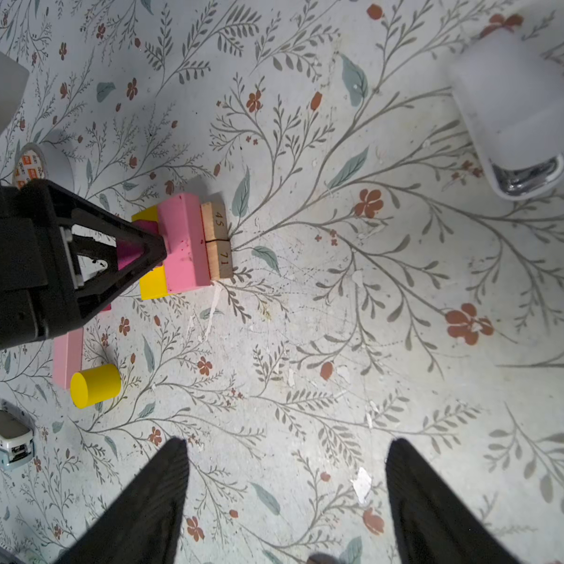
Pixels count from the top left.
the pink bar @ x=186, y=267 lateral offset: Left 6.5 centimetres
hand-frame displacement to the tape roll @ x=45, y=163: Left 24.2 centimetres; up 3.8 centimetres; forward 27.4 centimetres
TCP to the pink bar @ x=186, y=267 along tool axis: 12.7 centimetres
